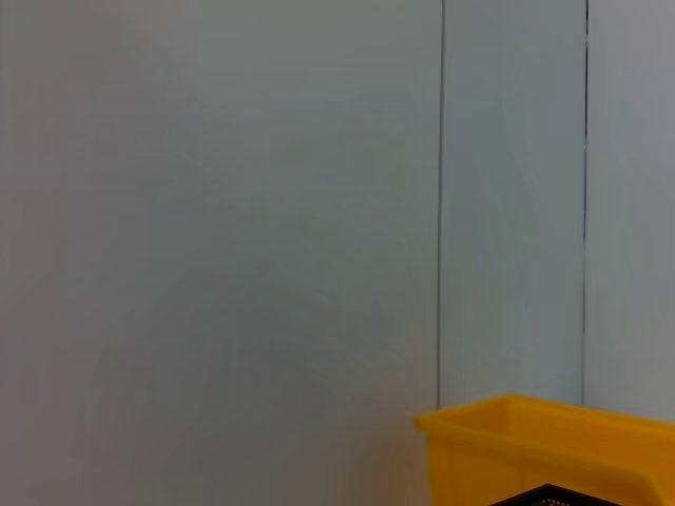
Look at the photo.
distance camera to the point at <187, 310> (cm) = 42.7
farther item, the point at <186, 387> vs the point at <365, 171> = point at <365, 171>
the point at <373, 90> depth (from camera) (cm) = 54.9
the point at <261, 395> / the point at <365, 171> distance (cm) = 20.6
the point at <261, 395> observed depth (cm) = 47.0
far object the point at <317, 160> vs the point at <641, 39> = point at <641, 39>
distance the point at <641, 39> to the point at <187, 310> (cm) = 74.2
